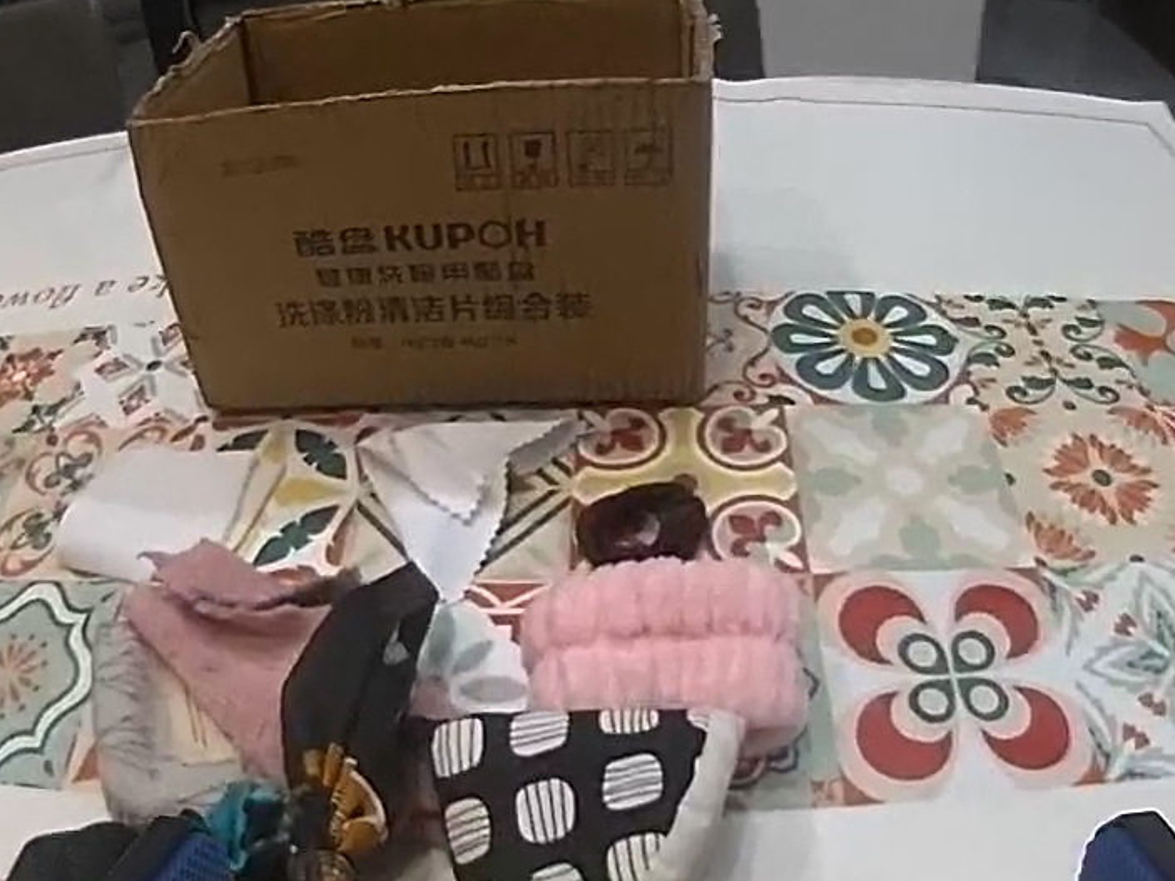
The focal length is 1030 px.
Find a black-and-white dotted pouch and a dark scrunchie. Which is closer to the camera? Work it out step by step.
Black-and-white dotted pouch: at (575, 860), depth ≈ 24.9 cm
Dark scrunchie: at (634, 525), depth ≈ 39.4 cm
Compare the depths: 24.9 < 39.4
Closer: black-and-white dotted pouch
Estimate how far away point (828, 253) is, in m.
0.542
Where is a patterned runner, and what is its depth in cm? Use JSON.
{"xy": [1144, 575], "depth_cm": 37.7}
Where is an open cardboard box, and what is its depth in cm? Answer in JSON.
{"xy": [458, 208], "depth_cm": 37.3}
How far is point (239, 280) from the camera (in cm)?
39.4
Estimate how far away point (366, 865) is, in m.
0.299
